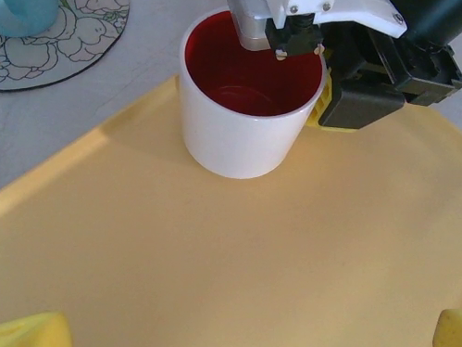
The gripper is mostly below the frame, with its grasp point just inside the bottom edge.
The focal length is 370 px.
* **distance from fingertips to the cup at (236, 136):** 13.8 cm.
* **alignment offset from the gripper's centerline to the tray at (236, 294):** Left 0.9 cm, down 8.8 cm.
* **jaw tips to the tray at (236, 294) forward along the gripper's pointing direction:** 11.3 cm.
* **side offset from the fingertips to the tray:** Left 0.9 cm.
